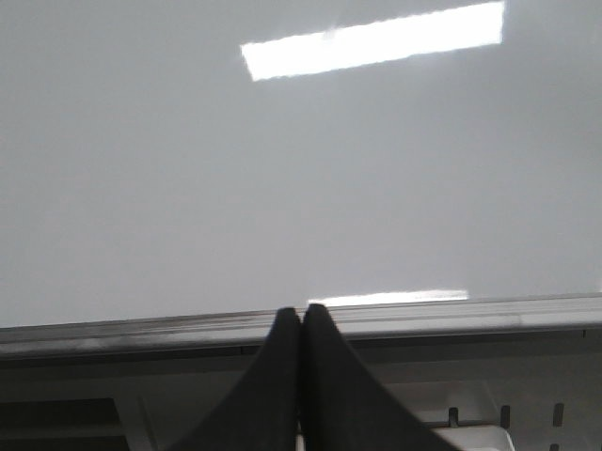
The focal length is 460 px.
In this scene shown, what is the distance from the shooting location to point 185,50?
0.311 meters

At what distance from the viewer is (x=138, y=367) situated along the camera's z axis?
347 millimetres

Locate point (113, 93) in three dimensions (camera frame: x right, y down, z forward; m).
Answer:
(-0.133, -0.085, 0.323)

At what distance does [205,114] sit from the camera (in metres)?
0.317

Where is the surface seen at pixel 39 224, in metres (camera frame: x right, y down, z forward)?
(-0.192, 0.006, 0.336)

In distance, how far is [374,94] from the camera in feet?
0.982

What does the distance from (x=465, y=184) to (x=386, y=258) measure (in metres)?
0.069

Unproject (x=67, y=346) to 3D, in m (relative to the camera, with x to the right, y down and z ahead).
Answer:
(-0.158, 0.087, 0.310)

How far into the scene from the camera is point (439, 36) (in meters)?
0.291

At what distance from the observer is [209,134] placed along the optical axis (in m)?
0.318

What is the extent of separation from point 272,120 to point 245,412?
25.9 cm

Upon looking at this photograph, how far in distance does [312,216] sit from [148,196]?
11.8cm

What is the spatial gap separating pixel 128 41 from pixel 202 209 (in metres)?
0.124

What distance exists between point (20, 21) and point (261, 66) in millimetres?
168

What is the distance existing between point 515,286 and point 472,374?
0.092 m

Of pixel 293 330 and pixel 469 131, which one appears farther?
pixel 469 131

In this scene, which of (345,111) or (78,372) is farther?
(78,372)

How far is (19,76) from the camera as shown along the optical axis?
325 millimetres

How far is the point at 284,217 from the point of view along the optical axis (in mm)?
309

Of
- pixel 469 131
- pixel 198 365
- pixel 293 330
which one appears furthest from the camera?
pixel 198 365

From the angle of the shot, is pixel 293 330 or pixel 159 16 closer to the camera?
pixel 293 330

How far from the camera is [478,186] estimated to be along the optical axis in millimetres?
292

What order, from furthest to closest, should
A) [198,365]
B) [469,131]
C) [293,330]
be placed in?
1. [198,365]
2. [469,131]
3. [293,330]
